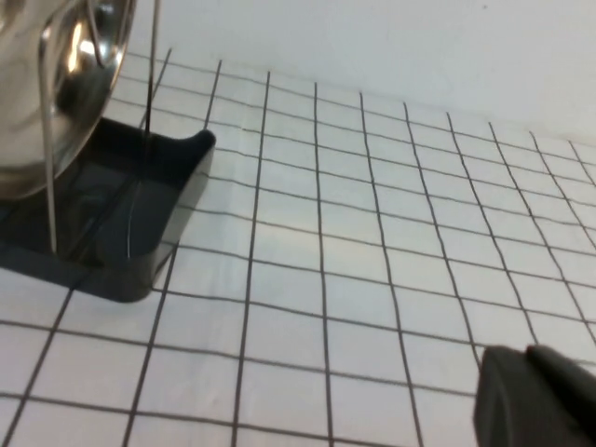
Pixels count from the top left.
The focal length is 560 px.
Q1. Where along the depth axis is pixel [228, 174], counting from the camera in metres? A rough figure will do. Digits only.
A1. 0.43

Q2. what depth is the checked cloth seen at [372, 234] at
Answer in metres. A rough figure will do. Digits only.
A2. 0.42

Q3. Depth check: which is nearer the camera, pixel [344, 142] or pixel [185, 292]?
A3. pixel [185, 292]

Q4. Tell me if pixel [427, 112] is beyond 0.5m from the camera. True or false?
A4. true

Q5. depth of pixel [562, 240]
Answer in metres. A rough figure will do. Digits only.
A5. 0.49

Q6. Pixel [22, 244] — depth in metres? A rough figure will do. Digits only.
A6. 0.33

